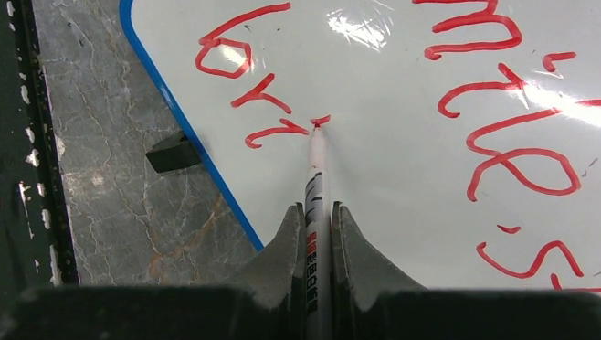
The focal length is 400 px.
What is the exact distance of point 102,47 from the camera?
21.9 cm

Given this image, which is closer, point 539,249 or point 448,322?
point 448,322

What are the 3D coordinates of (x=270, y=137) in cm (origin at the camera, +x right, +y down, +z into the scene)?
(-1.5, -1.7, 20.4)

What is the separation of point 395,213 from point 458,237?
33 millimetres

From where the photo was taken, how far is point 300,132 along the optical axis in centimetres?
19.7

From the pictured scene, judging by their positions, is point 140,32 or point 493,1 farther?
point 140,32

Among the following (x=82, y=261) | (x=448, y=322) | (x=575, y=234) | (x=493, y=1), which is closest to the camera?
(x=448, y=322)

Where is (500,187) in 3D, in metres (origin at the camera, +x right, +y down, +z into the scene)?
(0.092, 0.008, 0.176)

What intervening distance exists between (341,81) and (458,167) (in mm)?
67

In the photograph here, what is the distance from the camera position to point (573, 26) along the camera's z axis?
138mm

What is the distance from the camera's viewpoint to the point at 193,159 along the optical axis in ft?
0.69

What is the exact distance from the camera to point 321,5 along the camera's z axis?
0.17m

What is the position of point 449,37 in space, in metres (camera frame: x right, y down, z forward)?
(0.060, -0.053, 0.154)

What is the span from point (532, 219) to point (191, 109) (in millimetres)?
178

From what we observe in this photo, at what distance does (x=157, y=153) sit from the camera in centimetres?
21.5

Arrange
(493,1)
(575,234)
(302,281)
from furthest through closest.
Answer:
1. (575,234)
2. (493,1)
3. (302,281)

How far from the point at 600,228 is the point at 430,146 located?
0.281 feet

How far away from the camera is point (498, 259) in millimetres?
193

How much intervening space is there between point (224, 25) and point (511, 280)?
190 mm

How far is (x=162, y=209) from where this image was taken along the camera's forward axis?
9.59 inches

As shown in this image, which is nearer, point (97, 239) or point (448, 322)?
point (448, 322)

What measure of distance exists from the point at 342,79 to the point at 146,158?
0.419 feet

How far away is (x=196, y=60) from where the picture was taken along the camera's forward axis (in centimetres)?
19.6
